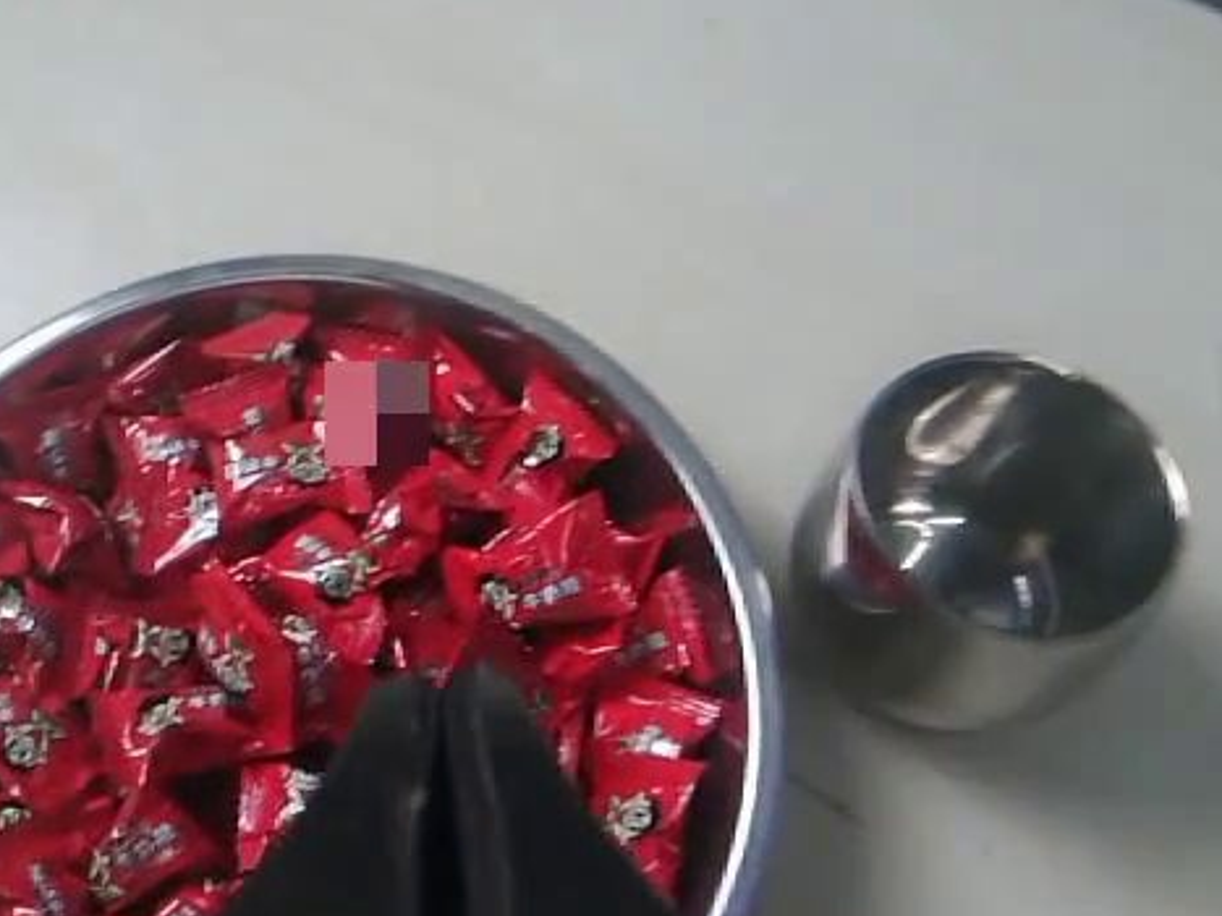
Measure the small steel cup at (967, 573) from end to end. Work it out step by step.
Real span ≈ 9.0 cm
Edges: (878, 710), (1093, 382)
Apparent span = √((1093 − 878)² + (710 − 382)²) = 392 px
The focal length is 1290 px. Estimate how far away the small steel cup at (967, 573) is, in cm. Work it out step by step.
Depth = focal length × real span / apparent span = 1290 × 9.0 / 392 = 29.6 cm
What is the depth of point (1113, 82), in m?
0.414
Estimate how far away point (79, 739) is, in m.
0.317
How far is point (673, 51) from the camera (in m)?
0.433
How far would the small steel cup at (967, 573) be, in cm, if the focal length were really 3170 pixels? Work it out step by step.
Depth = focal length × real span / apparent span = 3170 × 9.0 / 392 = 72.8 cm
